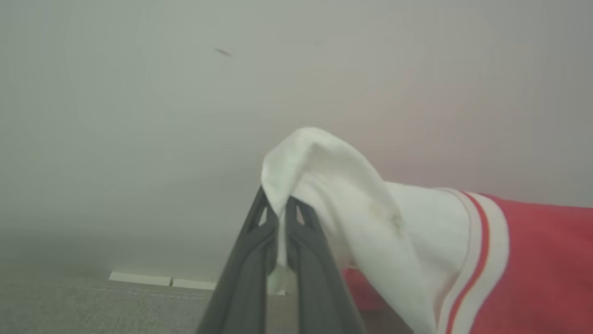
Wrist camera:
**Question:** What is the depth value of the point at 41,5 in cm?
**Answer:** 22.6

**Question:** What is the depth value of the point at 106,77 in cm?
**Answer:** 26.1

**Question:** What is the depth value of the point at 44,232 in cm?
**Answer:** 30.2

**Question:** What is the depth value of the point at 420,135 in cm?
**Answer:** 29.1

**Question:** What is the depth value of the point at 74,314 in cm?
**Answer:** 18.1

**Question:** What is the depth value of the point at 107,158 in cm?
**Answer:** 29.3

